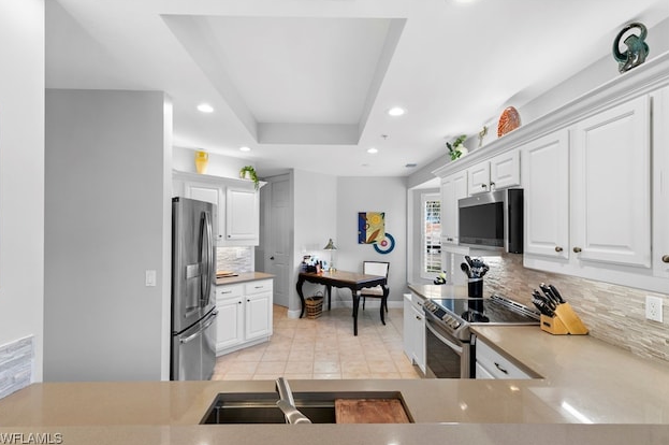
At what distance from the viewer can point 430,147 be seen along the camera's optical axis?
381 centimetres

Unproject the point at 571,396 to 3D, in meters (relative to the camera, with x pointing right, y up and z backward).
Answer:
(0.90, -0.66, -1.17)

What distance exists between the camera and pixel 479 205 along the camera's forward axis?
8.13 feet

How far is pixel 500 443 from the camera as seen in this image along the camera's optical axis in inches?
30.1

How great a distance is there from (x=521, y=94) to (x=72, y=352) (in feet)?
12.1

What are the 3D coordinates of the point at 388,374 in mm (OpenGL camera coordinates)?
(553, -1568, -3169)

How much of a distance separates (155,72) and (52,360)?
208 cm

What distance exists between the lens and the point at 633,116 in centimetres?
130

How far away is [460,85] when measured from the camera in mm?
2145

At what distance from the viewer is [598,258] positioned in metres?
1.47

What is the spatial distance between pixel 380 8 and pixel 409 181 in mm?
4586

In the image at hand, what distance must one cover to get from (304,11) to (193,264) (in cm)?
202

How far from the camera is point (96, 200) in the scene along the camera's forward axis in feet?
6.97

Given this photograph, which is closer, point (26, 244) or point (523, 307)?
point (26, 244)

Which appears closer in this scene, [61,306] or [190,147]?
[61,306]

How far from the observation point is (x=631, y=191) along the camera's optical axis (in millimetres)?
1311

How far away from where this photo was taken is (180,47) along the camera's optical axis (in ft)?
5.56

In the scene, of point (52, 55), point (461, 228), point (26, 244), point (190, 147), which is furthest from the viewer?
point (190, 147)

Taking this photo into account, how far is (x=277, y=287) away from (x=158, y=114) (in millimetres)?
4107

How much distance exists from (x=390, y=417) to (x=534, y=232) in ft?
5.04

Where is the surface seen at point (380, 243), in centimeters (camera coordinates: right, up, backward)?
(89, -40, -590)

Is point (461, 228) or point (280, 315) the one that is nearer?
point (461, 228)

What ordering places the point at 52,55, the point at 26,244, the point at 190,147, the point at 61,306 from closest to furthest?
1. the point at 26,244
2. the point at 52,55
3. the point at 61,306
4. the point at 190,147
